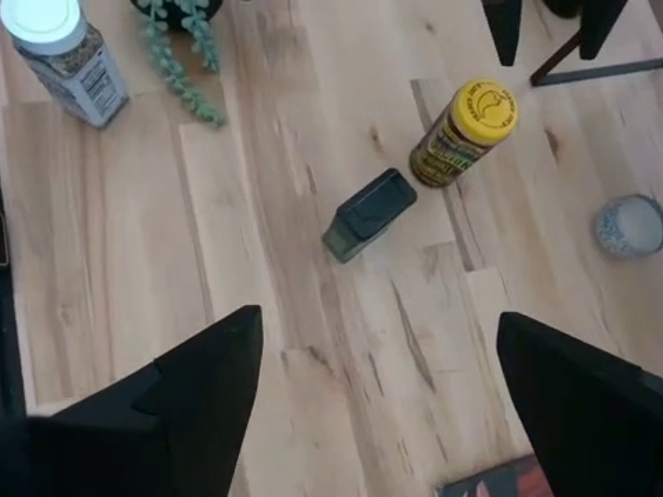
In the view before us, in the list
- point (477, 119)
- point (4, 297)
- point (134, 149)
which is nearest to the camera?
point (477, 119)

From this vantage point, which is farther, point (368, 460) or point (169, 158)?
point (169, 158)

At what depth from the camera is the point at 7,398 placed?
32.4 cm

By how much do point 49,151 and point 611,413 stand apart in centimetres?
41.8

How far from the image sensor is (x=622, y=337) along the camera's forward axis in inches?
16.31

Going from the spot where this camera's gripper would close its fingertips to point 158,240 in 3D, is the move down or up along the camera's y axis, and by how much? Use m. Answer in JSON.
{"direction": "up", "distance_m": 0.025}

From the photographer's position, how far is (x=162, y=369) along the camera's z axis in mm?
71

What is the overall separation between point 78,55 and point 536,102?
0.413 metres

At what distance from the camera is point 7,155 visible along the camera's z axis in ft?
1.184

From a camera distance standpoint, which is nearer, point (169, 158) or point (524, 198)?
point (169, 158)

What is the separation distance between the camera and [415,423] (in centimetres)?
36.6

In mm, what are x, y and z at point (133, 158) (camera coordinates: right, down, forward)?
(-165, -76, 377)

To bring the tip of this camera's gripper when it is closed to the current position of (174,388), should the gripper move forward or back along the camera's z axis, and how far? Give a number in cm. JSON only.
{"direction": "back", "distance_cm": 4.3}

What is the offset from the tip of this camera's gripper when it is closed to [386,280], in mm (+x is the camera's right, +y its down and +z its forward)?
(35, 9, 280)

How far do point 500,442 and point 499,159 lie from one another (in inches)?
10.25

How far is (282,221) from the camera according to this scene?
15.18 inches

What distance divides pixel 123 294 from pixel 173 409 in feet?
1.062

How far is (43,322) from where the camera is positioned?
33.8 cm

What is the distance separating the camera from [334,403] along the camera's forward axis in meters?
0.359

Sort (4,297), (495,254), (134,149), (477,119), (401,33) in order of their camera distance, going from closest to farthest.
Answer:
(477,119)
(4,297)
(134,149)
(495,254)
(401,33)

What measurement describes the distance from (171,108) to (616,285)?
44.6cm

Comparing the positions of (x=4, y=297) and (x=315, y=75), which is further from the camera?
(x=315, y=75)

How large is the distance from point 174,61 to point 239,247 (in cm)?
16.8

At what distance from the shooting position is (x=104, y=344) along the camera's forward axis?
0.342m

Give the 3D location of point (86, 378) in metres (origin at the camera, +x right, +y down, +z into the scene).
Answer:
(-0.182, 0.097, 0.334)

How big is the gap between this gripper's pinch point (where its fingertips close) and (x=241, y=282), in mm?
274

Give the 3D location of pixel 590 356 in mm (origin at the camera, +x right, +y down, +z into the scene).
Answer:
(47, 20, 79)
